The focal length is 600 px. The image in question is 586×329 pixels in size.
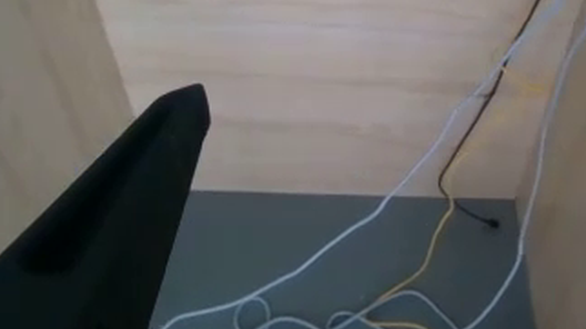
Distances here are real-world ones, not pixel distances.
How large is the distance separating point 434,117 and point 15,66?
61.7 centimetres

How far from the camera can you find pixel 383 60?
3.153 feet

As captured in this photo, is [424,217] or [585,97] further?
[424,217]

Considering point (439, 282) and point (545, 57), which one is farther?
point (439, 282)

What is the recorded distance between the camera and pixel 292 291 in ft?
3.60

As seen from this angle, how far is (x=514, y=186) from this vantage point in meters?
1.14

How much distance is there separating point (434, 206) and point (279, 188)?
0.987 feet

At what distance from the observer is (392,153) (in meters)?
1.12

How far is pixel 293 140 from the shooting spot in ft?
3.69

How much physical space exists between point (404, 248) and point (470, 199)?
0.578ft

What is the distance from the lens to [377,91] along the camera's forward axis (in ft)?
3.32

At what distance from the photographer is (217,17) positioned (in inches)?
36.94

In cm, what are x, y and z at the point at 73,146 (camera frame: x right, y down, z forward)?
(-29.3, -2.4, 91.3)

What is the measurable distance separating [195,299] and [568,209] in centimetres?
63.3

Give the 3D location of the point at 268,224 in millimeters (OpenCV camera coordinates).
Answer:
(-39, 115, 1176)

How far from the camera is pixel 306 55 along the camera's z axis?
97.4 centimetres

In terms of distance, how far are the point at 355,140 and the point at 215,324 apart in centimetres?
38.6

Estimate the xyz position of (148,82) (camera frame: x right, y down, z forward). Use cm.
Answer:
(-22.9, -13.1, 105.7)

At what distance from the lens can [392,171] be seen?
1159 millimetres

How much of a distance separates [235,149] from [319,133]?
16.1 cm

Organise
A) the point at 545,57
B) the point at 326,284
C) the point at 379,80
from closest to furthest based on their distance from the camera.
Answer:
the point at 545,57, the point at 379,80, the point at 326,284

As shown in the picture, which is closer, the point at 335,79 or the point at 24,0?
the point at 24,0

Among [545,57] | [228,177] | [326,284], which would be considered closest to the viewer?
[545,57]
